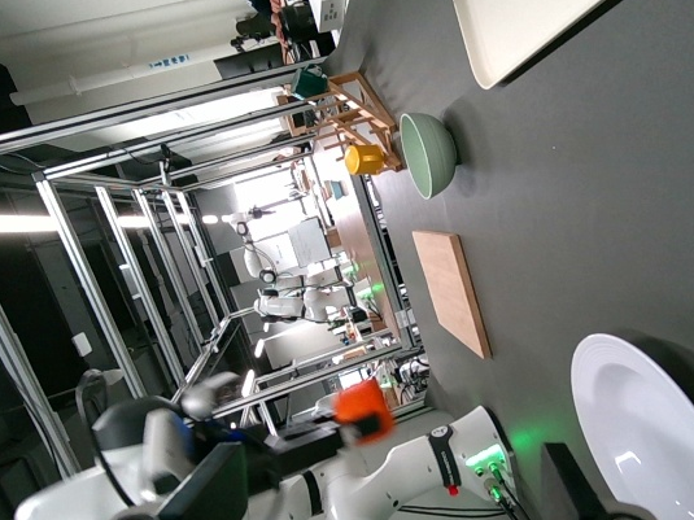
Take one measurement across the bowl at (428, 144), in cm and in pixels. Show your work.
True span ≈ 11.6 cm
Edges: (419, 113), (441, 191)
Span in pixels = √((441 − 419)² + (191 − 113)²) = 81 px
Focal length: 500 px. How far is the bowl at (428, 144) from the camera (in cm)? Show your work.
Depth = focal length × true span ÷ span in pixels = 500 × 11.6 ÷ 81 = 71.6 cm
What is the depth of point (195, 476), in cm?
13.0
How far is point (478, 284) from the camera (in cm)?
86.5
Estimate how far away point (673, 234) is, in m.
0.361
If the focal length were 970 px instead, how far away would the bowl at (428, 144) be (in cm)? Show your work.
Depth = focal length × true span ÷ span in pixels = 970 × 11.6 ÷ 81 = 138.9 cm
